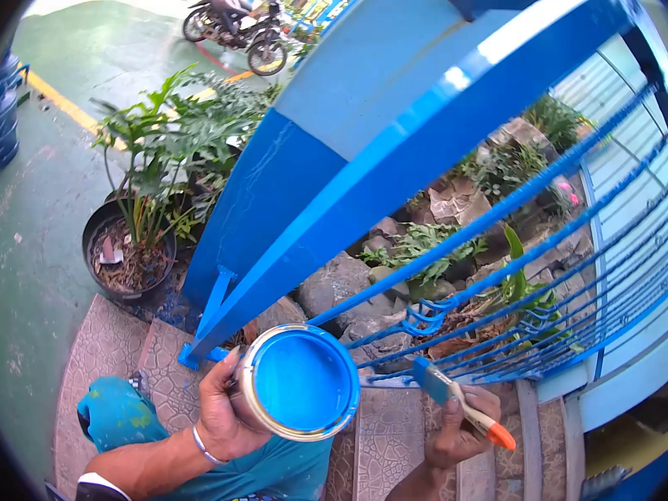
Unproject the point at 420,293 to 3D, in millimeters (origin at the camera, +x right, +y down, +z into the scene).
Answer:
(498, 250, 1407)

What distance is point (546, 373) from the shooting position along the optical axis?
81.2cm

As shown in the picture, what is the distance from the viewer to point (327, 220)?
0.614ft

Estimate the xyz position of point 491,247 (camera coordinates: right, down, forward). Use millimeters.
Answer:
(904, -13, 1285)

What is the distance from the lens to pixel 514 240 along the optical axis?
26.20 inches

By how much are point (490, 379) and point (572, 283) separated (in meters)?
0.809

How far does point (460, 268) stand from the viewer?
5.402 ft

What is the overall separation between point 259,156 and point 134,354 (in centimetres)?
87.6

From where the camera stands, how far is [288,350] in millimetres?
235

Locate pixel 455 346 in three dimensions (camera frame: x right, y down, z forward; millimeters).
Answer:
(455, 366, 845)

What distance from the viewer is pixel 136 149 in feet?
1.235

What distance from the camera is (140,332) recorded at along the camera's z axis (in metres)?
0.740

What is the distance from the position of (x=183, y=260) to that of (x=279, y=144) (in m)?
0.828

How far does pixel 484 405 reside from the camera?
21.2 centimetres

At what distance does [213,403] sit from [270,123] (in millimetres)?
438

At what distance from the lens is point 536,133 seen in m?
1.253
